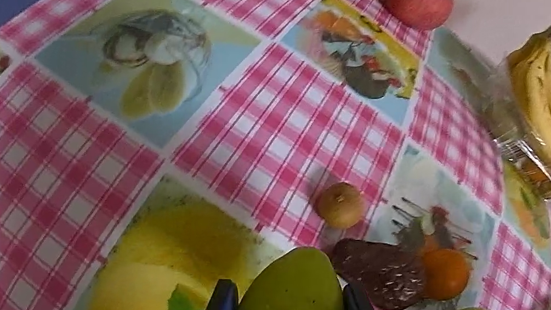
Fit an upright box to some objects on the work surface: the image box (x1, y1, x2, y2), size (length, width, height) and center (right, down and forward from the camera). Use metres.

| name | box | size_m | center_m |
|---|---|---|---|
| small brown round fruit | [316, 182, 366, 229] | [0.025, 0.021, 0.020] | [0.035, 0.030, 0.186] |

